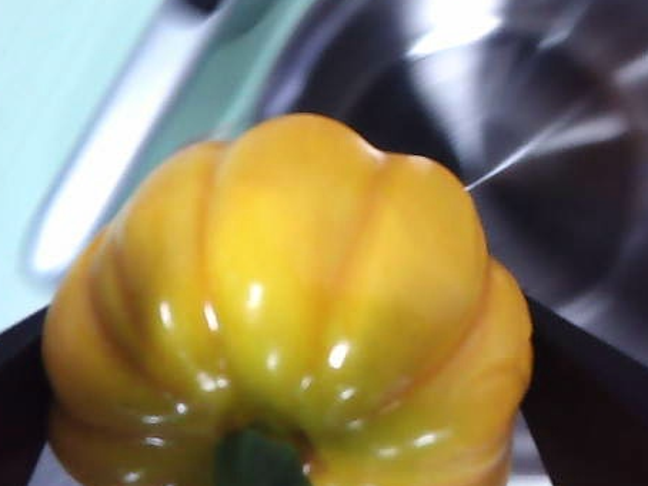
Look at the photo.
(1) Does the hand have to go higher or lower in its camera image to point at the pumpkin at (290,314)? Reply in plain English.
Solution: Go up to aim at the pumpkin at (290,314).
